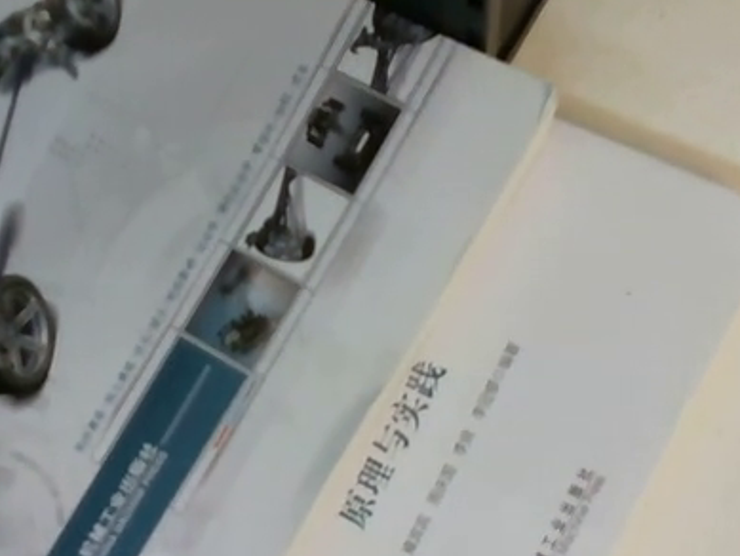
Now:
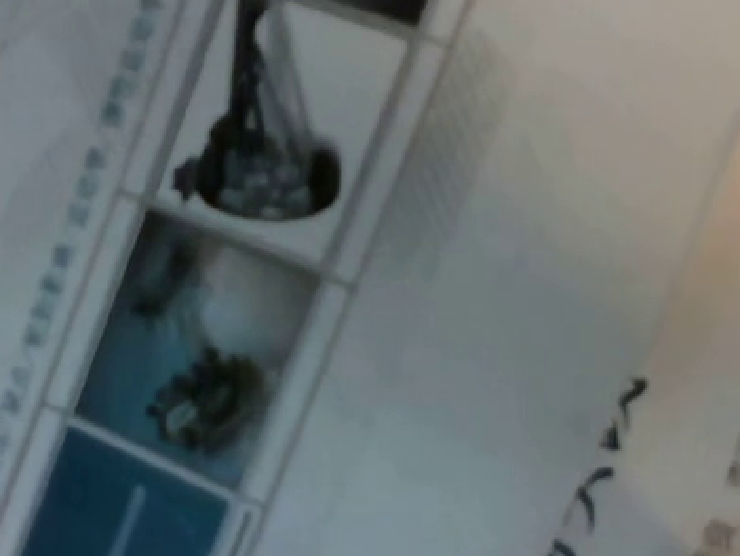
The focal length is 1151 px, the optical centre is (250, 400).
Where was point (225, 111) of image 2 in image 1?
[271, 215]
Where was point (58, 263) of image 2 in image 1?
[187, 266]
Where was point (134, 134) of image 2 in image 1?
[231, 218]
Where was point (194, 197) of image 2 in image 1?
[253, 247]
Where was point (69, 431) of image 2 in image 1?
[180, 338]
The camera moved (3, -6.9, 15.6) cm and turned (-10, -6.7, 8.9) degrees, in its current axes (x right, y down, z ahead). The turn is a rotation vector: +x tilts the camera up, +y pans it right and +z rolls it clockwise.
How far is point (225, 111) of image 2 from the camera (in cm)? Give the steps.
In image 1: (271, 215)
Lens distortion: small
With the camera's turn undone = (271, 215) rotated by (10, 6.7, -8.9) degrees = (364, -13)
Shift in x = 364 - 225 = 139 px
Pixels from centre = 364 - 250 = 114 px
Depth = (focal length * move right - pixels from centre * move ahead) / shift = (1151 * 3 - 114 * 15.6) / 139 = (3453 - 1778.4) / 139 = 1674.6 / 139 = 12.0 cm
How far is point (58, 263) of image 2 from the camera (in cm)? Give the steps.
In image 1: (187, 266)
Lens distortion: small
With the camera's turn undone = (187, 266) rotated by (10, 6.7, -8.9) degrees = (285, 58)
Shift in x = 285 - 58 = 227 px
Pixels from centre = 285 - 250 = 35 px
Depth = (focal length * move right - pixels from centre * move ahead) / shift = (1151 * 3 - 35 * 15.6) / 227 = (3453 - 546) / 227 = 2907 / 227 = 12.8 cm
